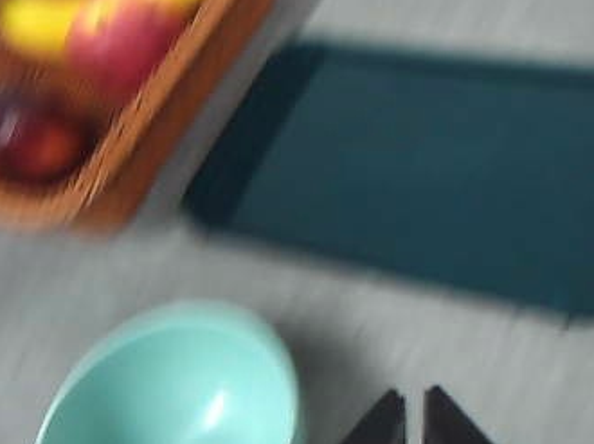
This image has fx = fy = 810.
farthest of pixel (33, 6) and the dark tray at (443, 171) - pixel (33, 6)
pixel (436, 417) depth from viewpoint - 108 mm
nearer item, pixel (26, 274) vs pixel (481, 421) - pixel (481, 421)
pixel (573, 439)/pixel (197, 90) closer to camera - pixel (573, 439)
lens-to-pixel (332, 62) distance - 528 mm
